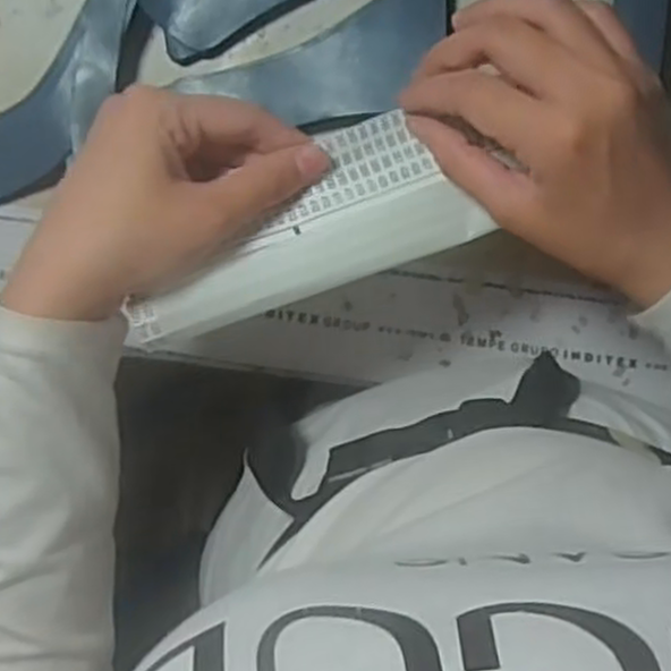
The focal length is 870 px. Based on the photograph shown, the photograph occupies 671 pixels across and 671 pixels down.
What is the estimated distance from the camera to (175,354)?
470mm

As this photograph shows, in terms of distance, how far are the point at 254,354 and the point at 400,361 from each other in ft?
0.258

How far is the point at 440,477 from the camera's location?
29.3cm

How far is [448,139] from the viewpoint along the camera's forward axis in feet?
1.086

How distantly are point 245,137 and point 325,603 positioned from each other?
19.6cm

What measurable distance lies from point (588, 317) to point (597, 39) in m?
0.182

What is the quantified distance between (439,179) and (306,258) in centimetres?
6.2

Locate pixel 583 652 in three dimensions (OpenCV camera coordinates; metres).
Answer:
(0.051, 0.064, 0.177)

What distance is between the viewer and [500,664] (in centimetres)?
17.6

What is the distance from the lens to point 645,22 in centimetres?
41.3

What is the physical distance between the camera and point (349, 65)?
439 mm

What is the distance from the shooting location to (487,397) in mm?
360

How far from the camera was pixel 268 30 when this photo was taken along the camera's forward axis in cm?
45.5

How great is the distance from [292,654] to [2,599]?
0.181 metres

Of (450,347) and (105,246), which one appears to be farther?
(450,347)

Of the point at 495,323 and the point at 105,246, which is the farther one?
the point at 495,323

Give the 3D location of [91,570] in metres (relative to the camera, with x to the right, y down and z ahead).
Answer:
(-0.093, 0.090, 0.344)

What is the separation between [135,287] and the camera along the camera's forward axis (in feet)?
1.018

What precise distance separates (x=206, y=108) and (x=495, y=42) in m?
0.108

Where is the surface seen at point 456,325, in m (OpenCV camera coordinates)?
(0.064, -0.006, 0.453)
